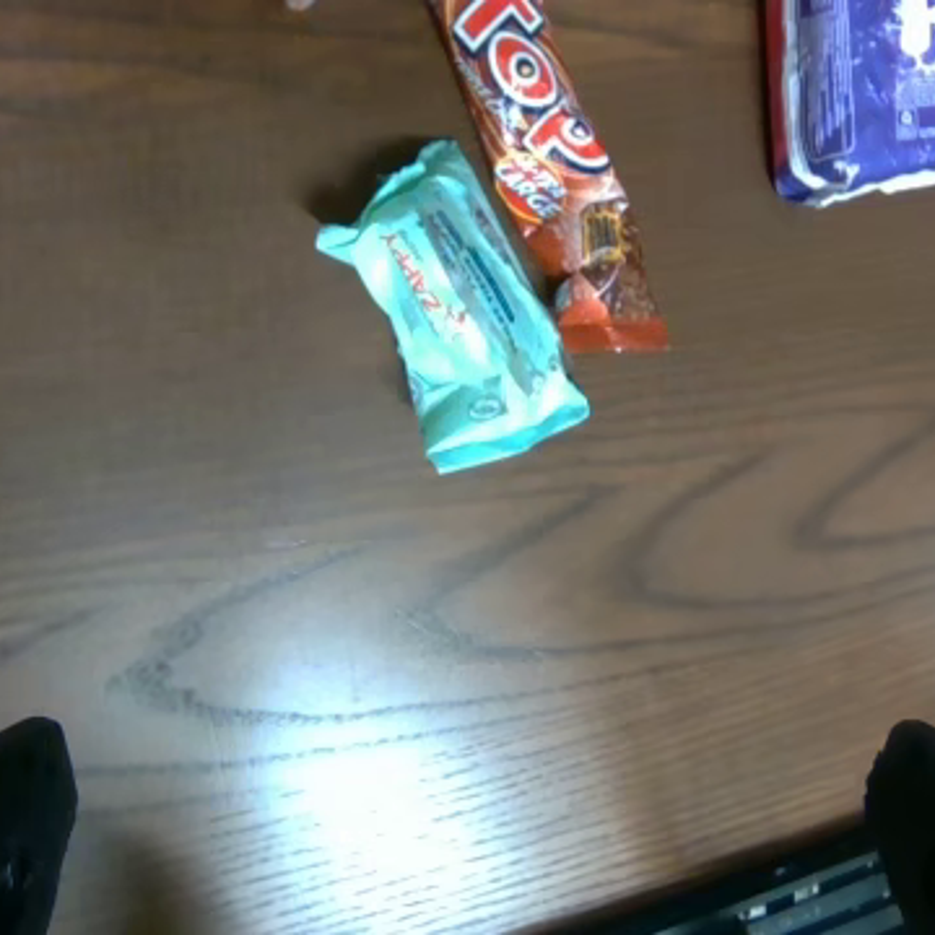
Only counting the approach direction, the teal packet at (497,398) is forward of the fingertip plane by 22 centimetres.
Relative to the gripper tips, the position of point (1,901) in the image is lower.
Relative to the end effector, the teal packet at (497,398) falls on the right.
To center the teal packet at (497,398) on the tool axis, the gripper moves 1 centimetre right and 4 centimetres down.
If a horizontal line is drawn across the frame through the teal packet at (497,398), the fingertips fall below it.
